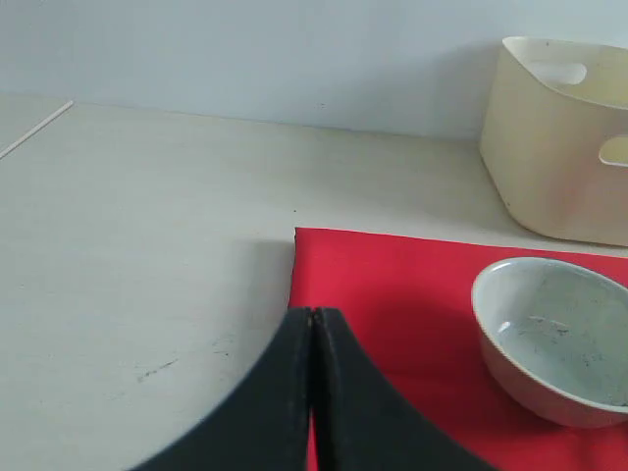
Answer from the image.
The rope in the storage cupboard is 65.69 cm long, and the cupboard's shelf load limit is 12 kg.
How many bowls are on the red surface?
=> There is one bowl on the red surface.
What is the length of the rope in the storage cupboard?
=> The rope in the storage cupboard is 65.69 cm long.
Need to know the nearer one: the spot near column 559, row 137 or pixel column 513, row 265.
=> pixel column 513, row 265
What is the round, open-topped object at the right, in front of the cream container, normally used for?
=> It is a bowl, normally used for holding food or other small items.
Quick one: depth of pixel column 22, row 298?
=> 36.8 centimetres
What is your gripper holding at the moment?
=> Nothing.
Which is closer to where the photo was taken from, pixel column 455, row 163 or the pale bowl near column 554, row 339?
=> the pale bowl near column 554, row 339
